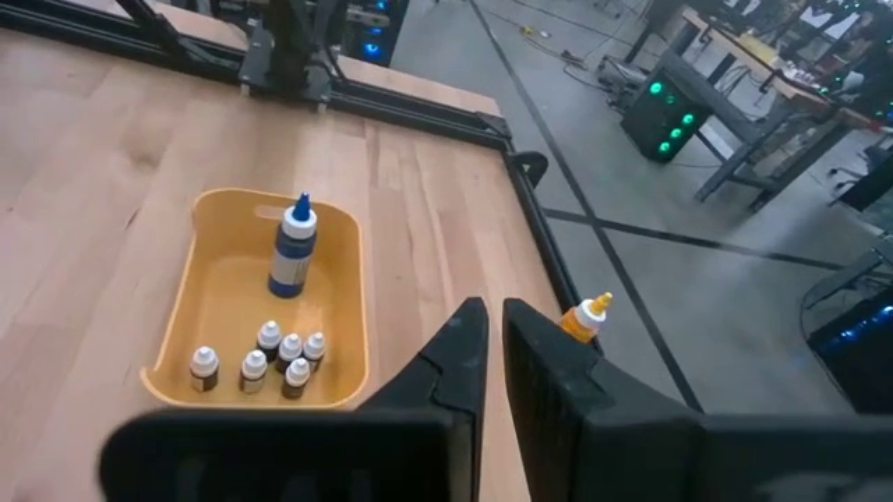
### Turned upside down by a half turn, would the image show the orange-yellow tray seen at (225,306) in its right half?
yes

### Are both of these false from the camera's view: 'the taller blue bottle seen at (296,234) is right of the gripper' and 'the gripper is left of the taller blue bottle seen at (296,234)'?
yes

